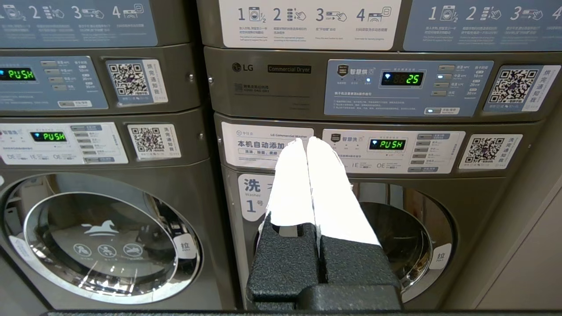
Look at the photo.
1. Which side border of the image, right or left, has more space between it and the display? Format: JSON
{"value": "left"}
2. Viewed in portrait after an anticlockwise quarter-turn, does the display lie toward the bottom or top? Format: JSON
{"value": "top"}
